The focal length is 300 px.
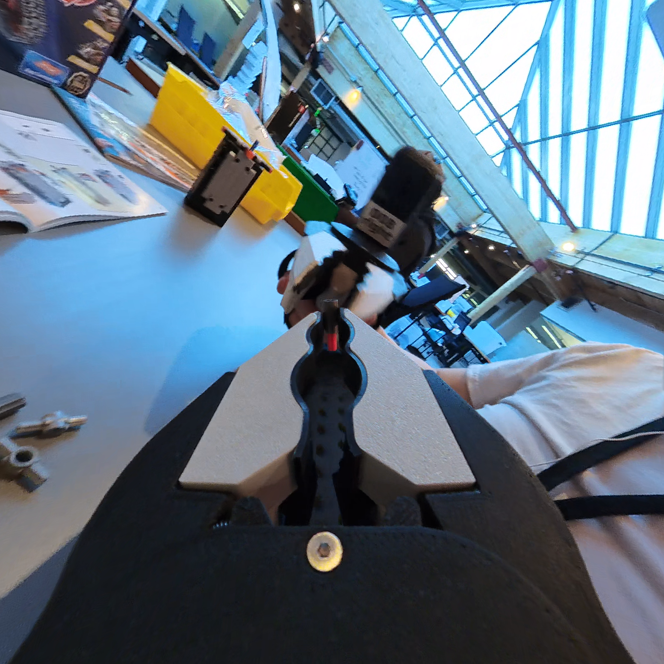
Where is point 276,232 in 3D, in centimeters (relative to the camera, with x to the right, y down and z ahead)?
(-12.7, -22.8, 70.4)

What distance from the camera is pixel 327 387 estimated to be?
0.298 m

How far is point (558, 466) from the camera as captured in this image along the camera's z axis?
0.240 meters

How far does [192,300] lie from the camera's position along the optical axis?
28.0 centimetres

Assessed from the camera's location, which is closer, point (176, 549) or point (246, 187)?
point (176, 549)

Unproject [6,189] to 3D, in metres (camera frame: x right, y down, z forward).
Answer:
(-0.214, -0.094, 0.203)

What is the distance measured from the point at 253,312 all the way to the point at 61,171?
202 millimetres

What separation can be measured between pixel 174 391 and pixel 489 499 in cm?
18.9

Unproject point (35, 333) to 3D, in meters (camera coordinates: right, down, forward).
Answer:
(-0.154, 0.001, 0.159)

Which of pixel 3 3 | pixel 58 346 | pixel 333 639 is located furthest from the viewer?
pixel 3 3

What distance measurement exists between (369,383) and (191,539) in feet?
0.185

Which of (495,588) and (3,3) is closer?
(495,588)

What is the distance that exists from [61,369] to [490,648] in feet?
0.651

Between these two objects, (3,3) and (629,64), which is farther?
(629,64)

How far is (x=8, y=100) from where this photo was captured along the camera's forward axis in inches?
11.53

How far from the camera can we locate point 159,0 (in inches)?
199.16

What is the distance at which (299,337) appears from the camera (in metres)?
0.112

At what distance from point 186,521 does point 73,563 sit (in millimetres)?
18

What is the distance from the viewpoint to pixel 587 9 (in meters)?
4.495

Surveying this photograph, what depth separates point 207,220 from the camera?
445mm

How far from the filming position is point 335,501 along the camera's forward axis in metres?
0.196

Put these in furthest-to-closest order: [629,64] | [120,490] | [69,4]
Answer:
[629,64] > [69,4] > [120,490]

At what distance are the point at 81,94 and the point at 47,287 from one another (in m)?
0.400
